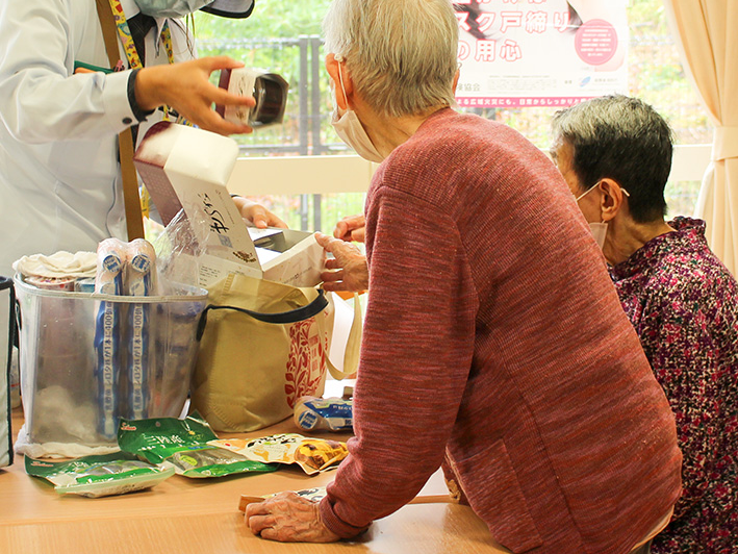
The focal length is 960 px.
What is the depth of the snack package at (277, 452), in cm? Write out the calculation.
Edges: (208, 441), (335, 465)
Actual size ≈ 18.1 cm
Size in pixels = √((335 - 208)² + (465 - 441)²) = 129 px
Distance = focal length · actual size / size in pixels = 960 · 18.1 / 129 = 134.7 cm
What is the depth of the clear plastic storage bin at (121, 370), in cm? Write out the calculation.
Edges: (19, 357), (196, 357)
Actual size ≈ 24.8 cm
Size in pixels = 196 - 19 = 177 px
Distance = focal length · actual size / size in pixels = 960 · 24.8 / 177 = 134.5 cm
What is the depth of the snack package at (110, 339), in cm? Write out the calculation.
Edges: (111, 238), (102, 436)
Actual size ≈ 27.7 cm
Size in pixels = √((111 - 102)² + (436 - 238)²) = 198 px
Distance = focal length · actual size / size in pixels = 960 · 27.7 / 198 = 134.3 cm
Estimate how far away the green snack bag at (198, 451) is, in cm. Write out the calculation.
Edges: (122, 420), (252, 471)
Actual size ≈ 19.1 cm
Size in pixels = √((252 - 122)² + (471 - 420)²) = 140 px
Distance = focal length · actual size / size in pixels = 960 · 19.1 / 140 = 131.0 cm
